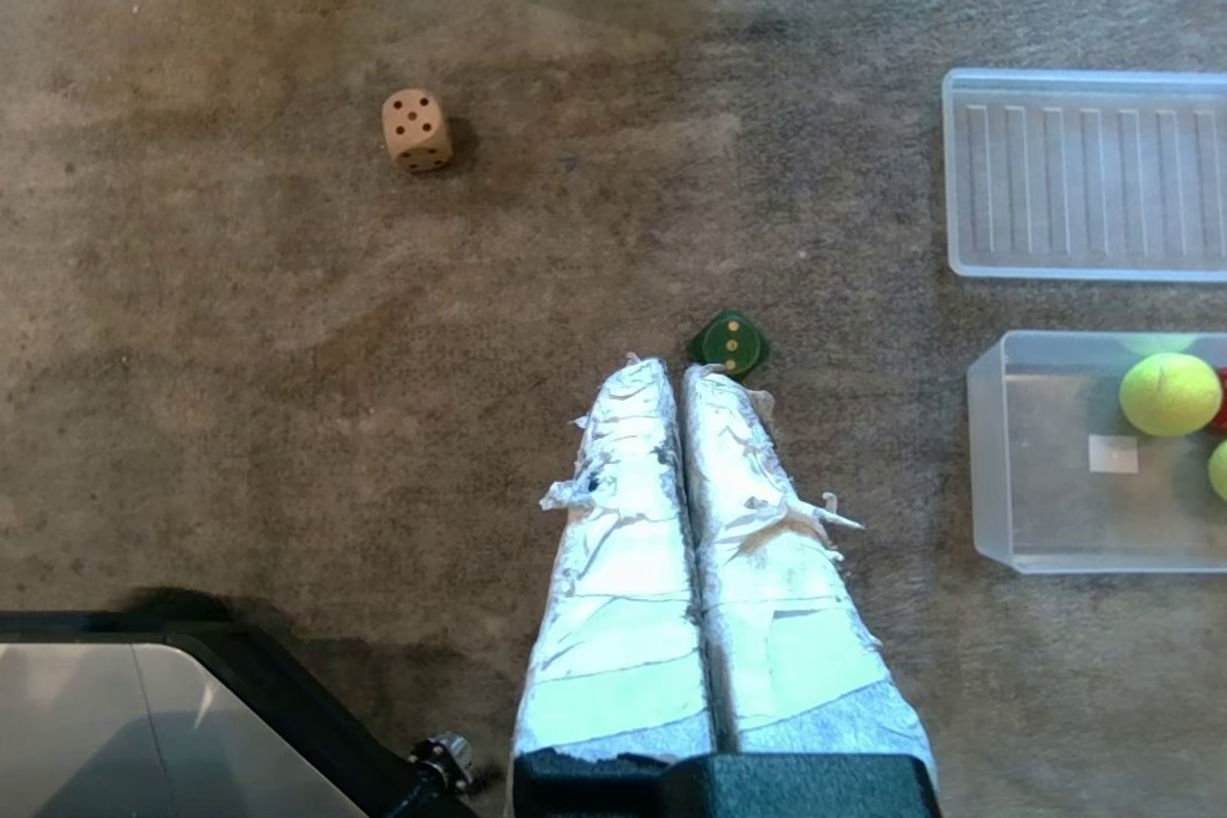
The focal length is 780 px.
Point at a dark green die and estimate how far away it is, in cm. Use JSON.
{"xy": [731, 345], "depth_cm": 60.5}
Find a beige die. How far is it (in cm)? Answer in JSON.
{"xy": [417, 129], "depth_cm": 62.8}
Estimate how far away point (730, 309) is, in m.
0.663
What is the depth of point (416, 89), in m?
0.632
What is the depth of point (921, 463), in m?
0.647
